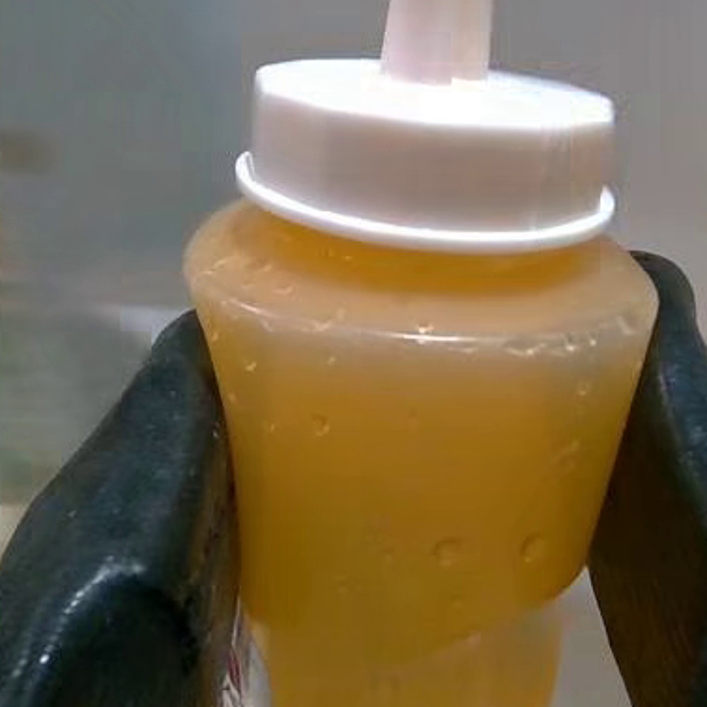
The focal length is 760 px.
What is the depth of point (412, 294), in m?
0.062
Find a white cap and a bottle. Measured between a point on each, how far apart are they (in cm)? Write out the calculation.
White cap: at (408, 150), depth ≈ 5.9 cm
Bottle: at (425, 318), depth ≈ 6.0 cm
Offset across the image ≈ 1.3 cm
Depth offset = 6.0 - 5.9 = 0.1 cm
Distance = √(offset across the image² + depth offset²) = √(1.3² + 0.1²) = 1.3 cm
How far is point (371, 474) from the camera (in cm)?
6.4
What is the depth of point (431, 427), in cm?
6.1
